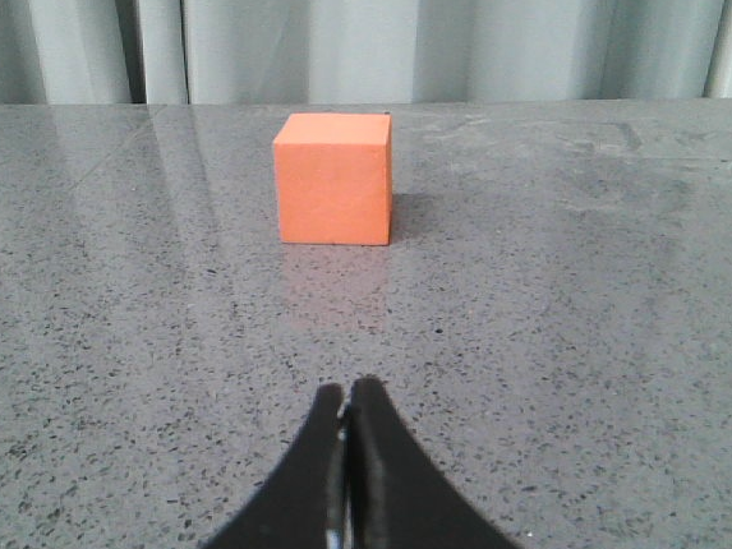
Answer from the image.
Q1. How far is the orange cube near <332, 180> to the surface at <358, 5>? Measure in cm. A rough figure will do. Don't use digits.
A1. thirty-four centimetres

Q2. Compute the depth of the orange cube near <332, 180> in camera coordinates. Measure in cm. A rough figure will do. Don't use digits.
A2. thirty-four centimetres

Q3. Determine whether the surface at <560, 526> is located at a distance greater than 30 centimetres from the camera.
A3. no

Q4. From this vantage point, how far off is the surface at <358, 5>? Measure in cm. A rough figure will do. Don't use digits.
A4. sixty-one centimetres

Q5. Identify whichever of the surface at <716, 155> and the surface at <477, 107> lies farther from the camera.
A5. the surface at <477, 107>

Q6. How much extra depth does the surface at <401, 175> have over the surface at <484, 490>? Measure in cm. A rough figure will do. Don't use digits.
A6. twenty-five centimetres

